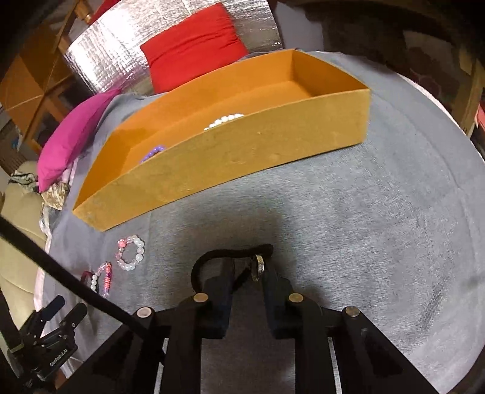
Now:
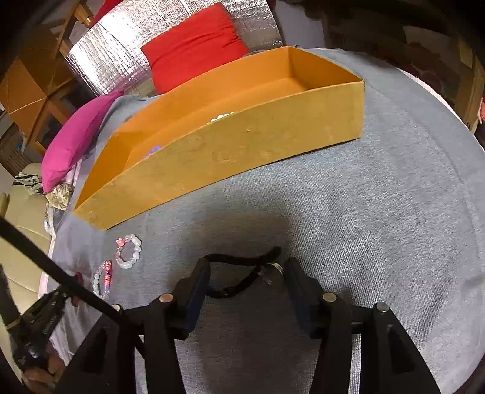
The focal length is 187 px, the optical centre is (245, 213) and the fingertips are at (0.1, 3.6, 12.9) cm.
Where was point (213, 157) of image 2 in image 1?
[222, 158]
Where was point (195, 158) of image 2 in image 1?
[203, 159]
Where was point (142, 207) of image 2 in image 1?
[144, 207]
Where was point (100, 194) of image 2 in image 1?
[101, 194]
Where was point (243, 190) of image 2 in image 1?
[250, 192]
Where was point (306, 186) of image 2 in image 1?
[313, 189]
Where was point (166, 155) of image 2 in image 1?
[173, 155]
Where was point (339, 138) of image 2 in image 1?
[343, 142]
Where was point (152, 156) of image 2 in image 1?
[158, 156]
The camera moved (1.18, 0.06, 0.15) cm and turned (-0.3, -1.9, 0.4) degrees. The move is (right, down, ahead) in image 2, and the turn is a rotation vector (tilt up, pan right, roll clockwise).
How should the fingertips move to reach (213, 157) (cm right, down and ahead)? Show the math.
Same point in image 1: (222, 158)
Lens distortion: small
With the camera's turn undone = (222, 158) rotated by (0.3, 1.9, -0.4) degrees = (228, 157)
Shift in x = 228 - 213 = 15 px
Pixels from centre = 228 - 245 = -17 px
Depth = (focal length * move right - pixels from centre * move ahead) / shift = (187 * 1.18 - (-17) * 0.15) / 15 = (220.66 - (-2.55)) / 15 = 223.21 / 15 = 14.9 cm
Right of the camera ≈ -2.7 cm
Down from the camera ≈ -4.7 cm
From the fingertips = (right, down, depth) - fingertips = (-2.7, -4.7, 14.9) - (0.1, 3.6, 12.9) = (-2.8, -8.3, 2.0) cm
Between the fingers? no
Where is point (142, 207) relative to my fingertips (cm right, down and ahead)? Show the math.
Same point in image 1: (144, 207)
Lens distortion: too large to triangulate
Depth by eye ≈ 19.4 cm
Right of the camera ≈ -12.1 cm
Down from the camera ≈ -0.7 cm
From the fingertips = (right, down, depth) - fingertips = (-12.1, -0.7, 19.4) - (0.1, 3.6, 12.9) = (-12.2, -4.3, 6.5) cm
Between the fingers? no
